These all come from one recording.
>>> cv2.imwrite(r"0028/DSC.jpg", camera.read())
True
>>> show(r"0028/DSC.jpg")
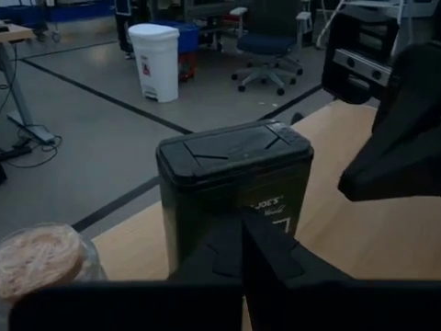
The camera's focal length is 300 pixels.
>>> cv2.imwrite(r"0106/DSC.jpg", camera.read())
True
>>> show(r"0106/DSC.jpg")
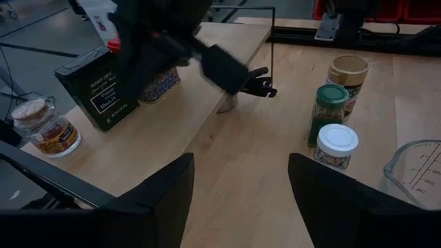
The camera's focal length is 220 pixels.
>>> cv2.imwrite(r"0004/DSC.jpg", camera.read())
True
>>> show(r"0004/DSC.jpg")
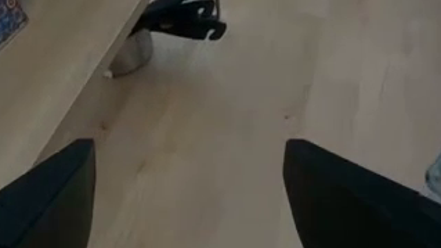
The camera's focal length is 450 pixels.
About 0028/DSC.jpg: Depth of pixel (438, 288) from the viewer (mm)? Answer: Approx. 36 millimeters
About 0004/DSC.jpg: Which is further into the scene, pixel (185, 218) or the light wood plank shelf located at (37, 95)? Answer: Pixel (185, 218)
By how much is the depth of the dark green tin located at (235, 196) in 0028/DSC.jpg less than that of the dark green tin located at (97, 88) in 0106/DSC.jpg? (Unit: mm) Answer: 129 millimeters
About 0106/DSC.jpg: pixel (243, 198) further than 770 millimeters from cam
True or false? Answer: False
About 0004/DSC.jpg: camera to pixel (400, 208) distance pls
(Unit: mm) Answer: Approx. 77 millimeters
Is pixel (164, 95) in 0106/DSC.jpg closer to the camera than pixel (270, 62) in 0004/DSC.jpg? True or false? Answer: True
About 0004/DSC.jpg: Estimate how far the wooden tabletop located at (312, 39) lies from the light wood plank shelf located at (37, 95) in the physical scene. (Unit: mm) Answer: Approx. 329 millimeters
